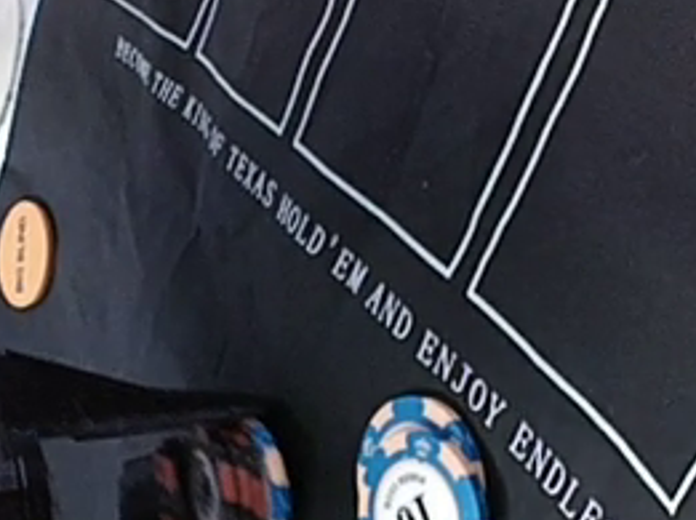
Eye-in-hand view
* **depth of the point at (249, 513):** 23cm.
* **the point at (193, 265) depth:** 29cm.
* **the point at (158, 297) camera distance:** 30cm.
* **depth at the point at (156, 94):** 32cm.
* **farther object (the point at (364, 377) | the point at (585, 510)):** The point at (364, 377).
* **camera depth of the point at (340, 78):** 23cm.
